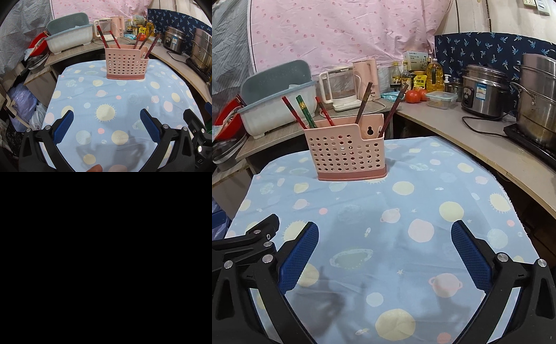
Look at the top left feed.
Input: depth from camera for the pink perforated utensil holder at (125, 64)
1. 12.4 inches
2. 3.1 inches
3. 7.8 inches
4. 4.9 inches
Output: 1
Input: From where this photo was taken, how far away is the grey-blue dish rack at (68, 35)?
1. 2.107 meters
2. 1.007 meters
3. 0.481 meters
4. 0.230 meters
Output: 3
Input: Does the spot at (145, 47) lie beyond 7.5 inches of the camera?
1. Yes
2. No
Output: 1
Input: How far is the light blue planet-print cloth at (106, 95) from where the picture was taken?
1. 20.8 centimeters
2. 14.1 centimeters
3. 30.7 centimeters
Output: 3
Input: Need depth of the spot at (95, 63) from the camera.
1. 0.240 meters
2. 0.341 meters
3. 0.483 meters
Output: 3
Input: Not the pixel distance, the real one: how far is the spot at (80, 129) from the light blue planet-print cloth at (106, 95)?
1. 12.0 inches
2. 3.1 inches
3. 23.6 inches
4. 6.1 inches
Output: 4
